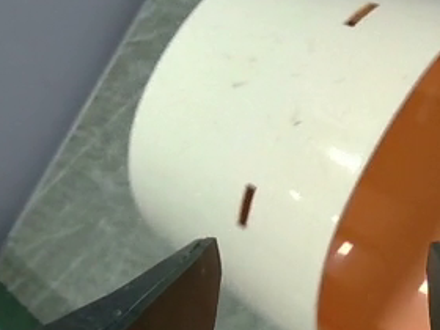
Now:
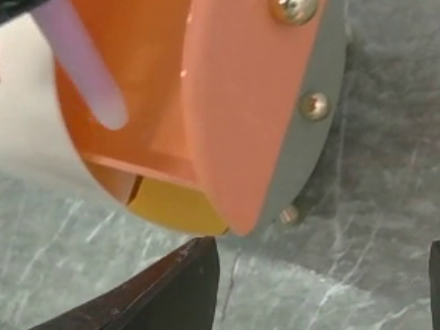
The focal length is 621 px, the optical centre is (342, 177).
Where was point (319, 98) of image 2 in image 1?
out of view
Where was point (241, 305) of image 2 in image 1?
out of view
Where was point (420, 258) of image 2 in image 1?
out of view
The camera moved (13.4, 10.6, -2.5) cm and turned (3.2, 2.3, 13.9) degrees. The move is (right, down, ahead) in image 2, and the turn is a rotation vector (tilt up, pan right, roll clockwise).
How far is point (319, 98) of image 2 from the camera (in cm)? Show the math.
Same point in image 1: out of view, so can't triangulate
Depth: about 44.6 cm
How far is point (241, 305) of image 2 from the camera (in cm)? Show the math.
Same point in image 1: out of view, so can't triangulate
Depth: about 50.5 cm
